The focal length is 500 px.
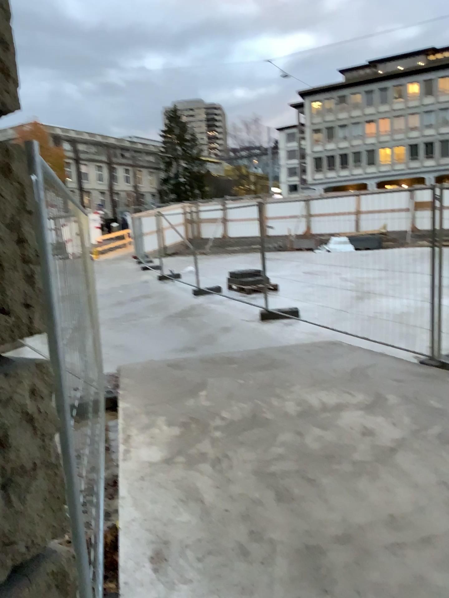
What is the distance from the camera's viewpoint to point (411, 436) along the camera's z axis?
11.0 ft

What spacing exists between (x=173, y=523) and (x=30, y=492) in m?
1.47

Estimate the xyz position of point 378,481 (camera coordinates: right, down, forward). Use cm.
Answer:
(87, 106, 277)

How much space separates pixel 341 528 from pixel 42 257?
6.29ft

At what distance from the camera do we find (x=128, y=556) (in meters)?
2.23

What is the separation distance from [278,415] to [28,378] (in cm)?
300

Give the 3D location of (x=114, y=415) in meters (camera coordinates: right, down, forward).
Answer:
(-0.94, 1.06, 4.27)

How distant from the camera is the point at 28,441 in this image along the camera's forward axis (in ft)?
3.77

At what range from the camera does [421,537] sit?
2.23 meters

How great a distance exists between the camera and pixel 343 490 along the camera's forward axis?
2.69 metres

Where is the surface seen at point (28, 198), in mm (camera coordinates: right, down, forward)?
(-441, -212, 1119)

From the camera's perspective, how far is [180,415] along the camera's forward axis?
4.07 m

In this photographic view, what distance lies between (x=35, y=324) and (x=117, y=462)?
2412 mm

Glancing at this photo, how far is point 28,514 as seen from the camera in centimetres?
116

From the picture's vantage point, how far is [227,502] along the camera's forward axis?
8.61 feet

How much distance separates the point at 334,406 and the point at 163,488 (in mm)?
1726

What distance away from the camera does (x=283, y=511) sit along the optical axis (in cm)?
251
